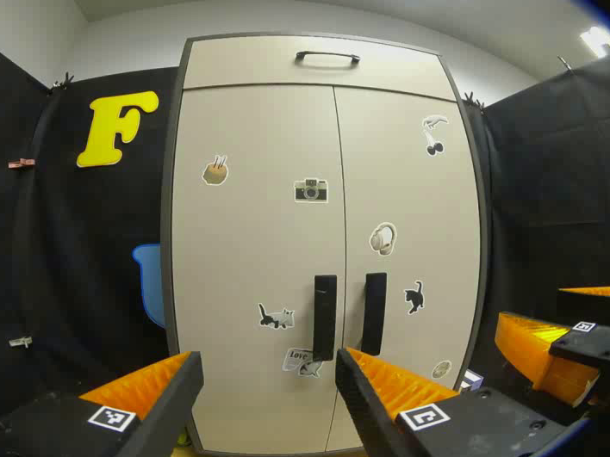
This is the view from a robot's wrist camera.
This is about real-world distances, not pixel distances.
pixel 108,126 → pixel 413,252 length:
97 centimeters
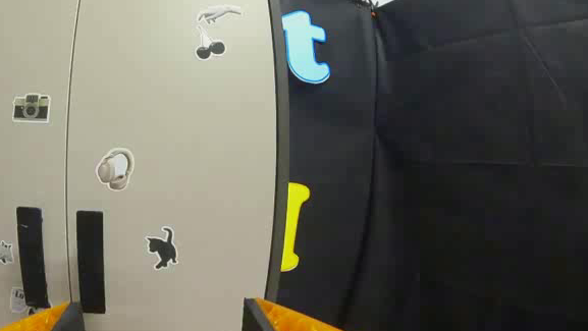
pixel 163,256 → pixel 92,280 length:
9 centimeters
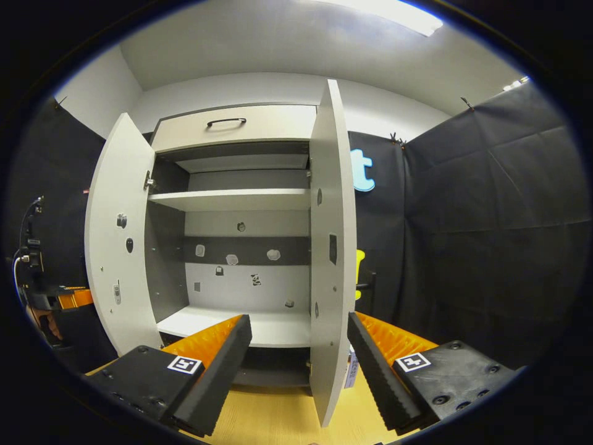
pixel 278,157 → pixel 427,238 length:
40 centimeters
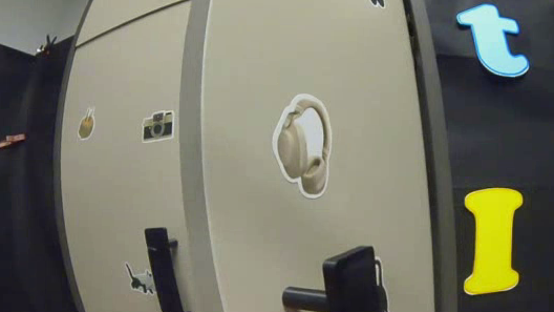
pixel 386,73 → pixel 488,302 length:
37 centimeters
